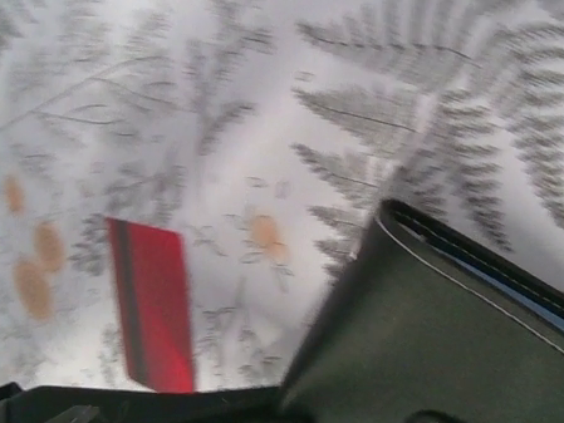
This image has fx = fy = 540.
**How far from the surface at (474,83) is the holder at (462,363)?**
about 0.07 m

**Range to the holder at (462,363)?**
about 0.13 m

**Would the surface at (405,394) be more than 0.3 m from the camera in this shot? Write 1 for yes and 0 for no.**
0

**What's the distance from my viewpoint to the surface at (27,259)?**
about 0.32 m

**Please estimate how far the surface at (405,394) lies from the surface at (339,207).**
about 0.06 m

**Is the surface at (104,178) nearer than 0.2 m to the camera or not? Write 1 for yes and 0 for no.**
0

**What's the distance from my viewpoint to the surface at (339,207)?**
about 0.17 m

